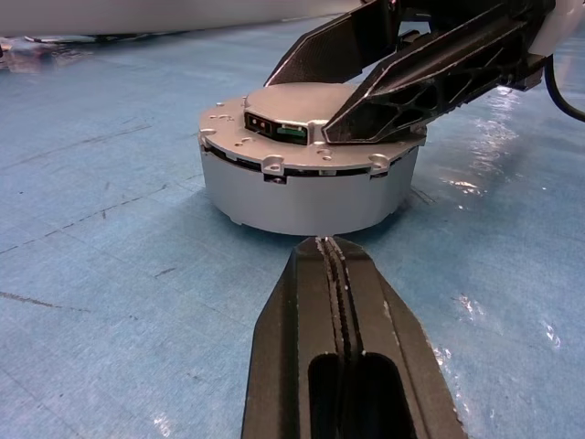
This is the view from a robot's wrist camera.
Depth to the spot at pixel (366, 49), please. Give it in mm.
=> 173 millimetres
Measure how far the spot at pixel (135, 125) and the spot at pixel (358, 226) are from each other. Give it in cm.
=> 19.6 centimetres
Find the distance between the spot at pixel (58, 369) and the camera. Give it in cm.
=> 9.7 centimetres
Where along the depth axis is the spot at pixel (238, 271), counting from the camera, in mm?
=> 130 millimetres
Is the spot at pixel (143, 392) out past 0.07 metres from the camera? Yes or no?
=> Yes
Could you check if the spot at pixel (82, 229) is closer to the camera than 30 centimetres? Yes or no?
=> Yes
